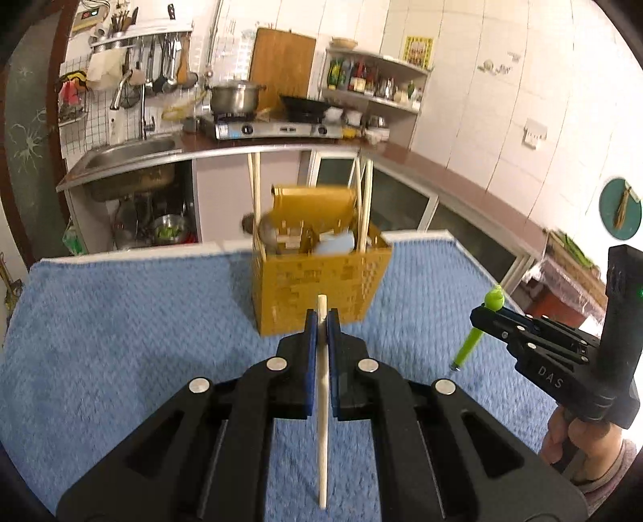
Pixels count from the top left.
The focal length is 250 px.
Q1. Depth to the chopstick at (x=322, y=409), please. [m] Just the number.
A1. 0.11

Q2. Judge whether the surface at (x=359, y=66) lies more than 2 meters away from the camera. Reply YES or NO.
A2. NO

Q3. How far away does the surface at (x=365, y=149) sit from the point where this was shot? [m] Just the number.
A3. 1.28

Q4. Let me know the depth of the surface at (x=208, y=311). [m] Just the number.
A4. 0.31

Q5. Is the surface at (x=209, y=146) or the surface at (x=296, y=62) the nearer one?
A5. surface at (x=209, y=146)

